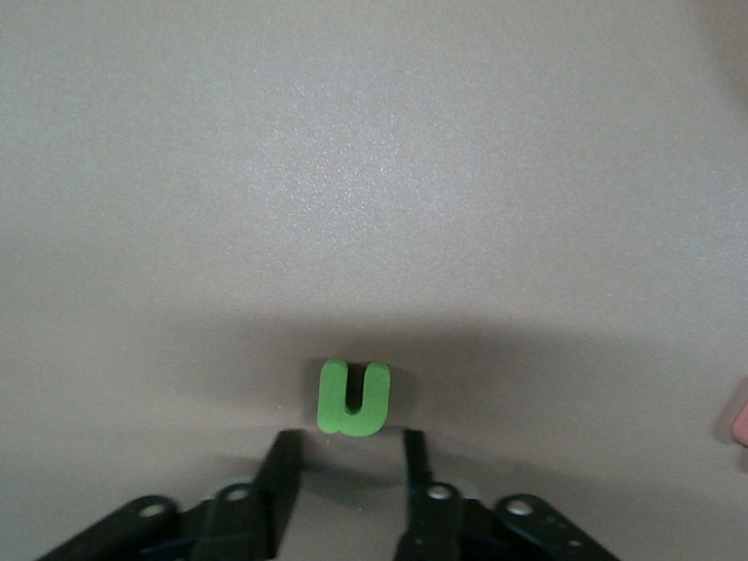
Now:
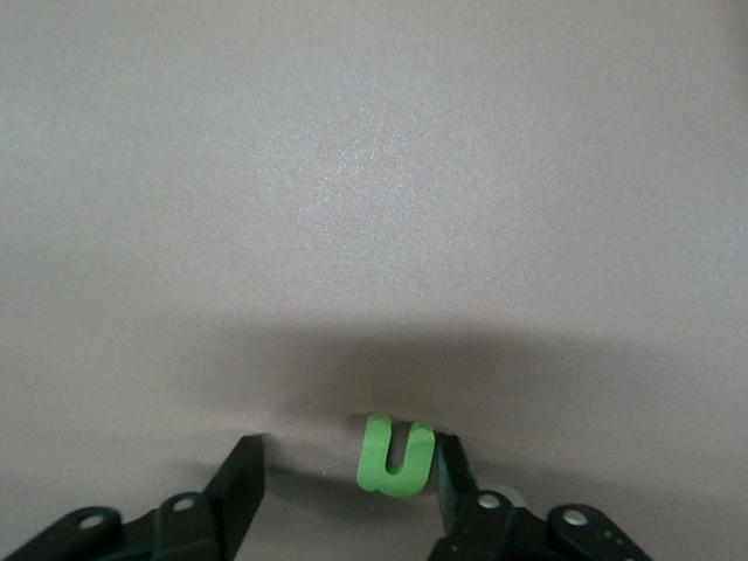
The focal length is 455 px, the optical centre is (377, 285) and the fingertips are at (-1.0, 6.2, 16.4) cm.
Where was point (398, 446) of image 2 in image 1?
[355, 387]
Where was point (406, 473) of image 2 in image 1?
[364, 413]
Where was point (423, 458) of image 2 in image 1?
[380, 396]
